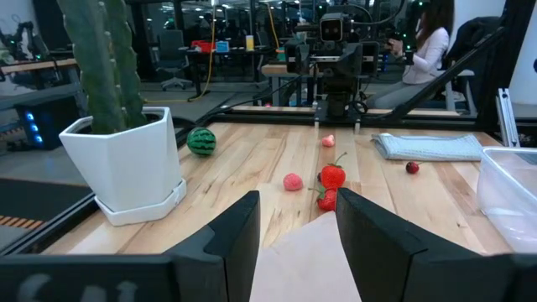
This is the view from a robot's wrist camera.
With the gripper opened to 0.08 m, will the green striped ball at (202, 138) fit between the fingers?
yes
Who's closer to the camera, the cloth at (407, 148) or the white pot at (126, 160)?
the white pot
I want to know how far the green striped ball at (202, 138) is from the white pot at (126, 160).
0.235 m
